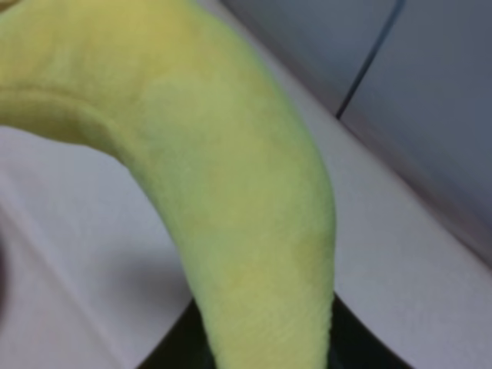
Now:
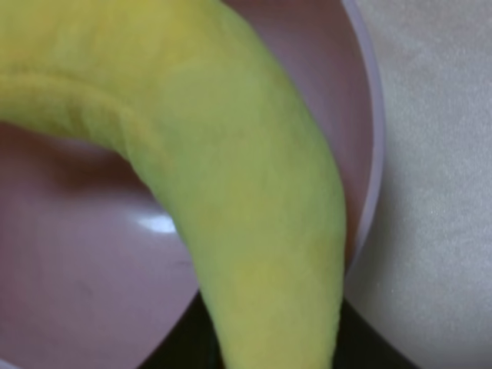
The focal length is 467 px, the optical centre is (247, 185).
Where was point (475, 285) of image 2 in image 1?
out of view
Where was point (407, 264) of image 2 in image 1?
out of view
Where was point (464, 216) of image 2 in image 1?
out of view
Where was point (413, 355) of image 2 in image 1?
on the gripper
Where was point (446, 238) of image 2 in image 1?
out of view
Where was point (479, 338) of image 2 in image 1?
out of view
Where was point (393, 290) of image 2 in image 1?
out of view
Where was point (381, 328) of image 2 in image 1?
on the gripper
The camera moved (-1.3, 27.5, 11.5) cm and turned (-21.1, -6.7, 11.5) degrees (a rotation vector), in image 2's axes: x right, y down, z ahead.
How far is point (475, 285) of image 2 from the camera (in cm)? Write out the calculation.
Same point in image 1: out of view, so can't triangulate
Depth ≈ 19.4 cm
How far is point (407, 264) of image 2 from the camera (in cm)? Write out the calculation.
Same point in image 1: out of view, so can't triangulate
Depth ≈ 19.6 cm
